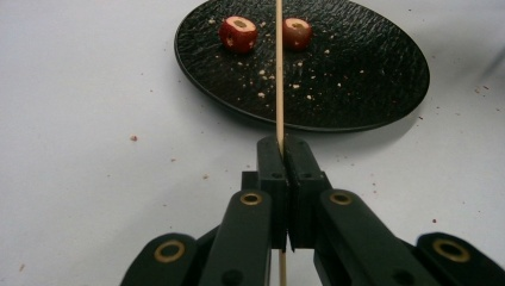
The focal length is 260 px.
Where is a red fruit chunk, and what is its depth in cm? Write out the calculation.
Pixel: (237, 30)
Edge pixels: (221, 28), (255, 40)
Size in pixels = √((255 − 221)² + (40 − 28)²) = 36 px
Actual size ≈ 2.9 cm
Distance = focal length × actual size ÷ size in pixels = 260 × 2.9 ÷ 36 = 20.9 cm
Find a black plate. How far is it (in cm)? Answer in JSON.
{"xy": [356, 80], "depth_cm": 20.8}
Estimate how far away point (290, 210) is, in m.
0.083
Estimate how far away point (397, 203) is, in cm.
15.2
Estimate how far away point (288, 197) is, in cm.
8.1
